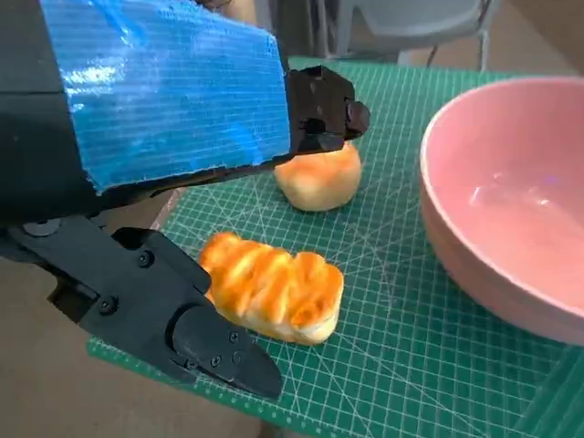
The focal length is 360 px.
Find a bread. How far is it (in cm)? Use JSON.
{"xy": [276, 294], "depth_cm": 23.9}
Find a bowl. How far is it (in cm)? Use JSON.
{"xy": [502, 159], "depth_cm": 30.1}
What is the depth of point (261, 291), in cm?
24.3
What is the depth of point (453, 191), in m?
0.290
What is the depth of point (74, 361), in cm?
97.8
